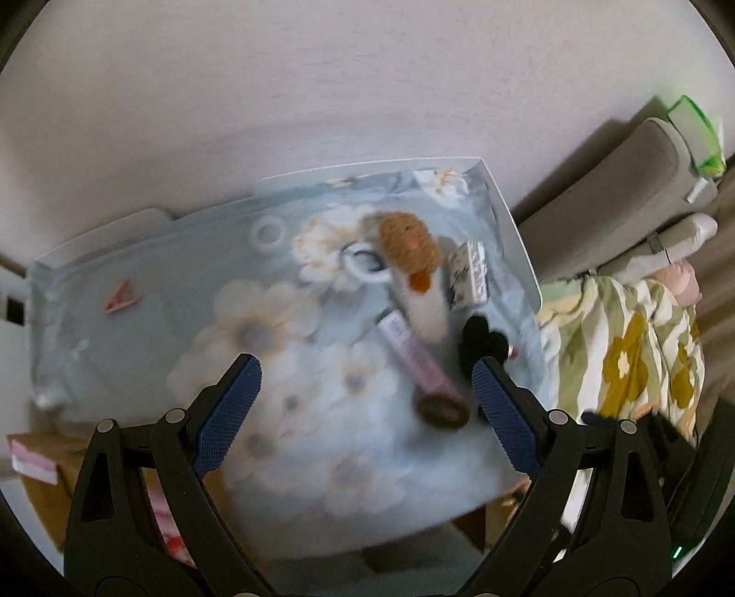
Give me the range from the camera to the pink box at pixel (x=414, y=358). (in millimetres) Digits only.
235

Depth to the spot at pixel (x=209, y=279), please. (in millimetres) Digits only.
230

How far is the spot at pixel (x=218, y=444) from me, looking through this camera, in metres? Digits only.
0.067

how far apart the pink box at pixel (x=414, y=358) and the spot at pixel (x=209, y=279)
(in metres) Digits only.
0.196

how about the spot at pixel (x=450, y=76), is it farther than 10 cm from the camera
yep

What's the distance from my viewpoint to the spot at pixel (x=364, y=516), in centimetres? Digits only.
19.0

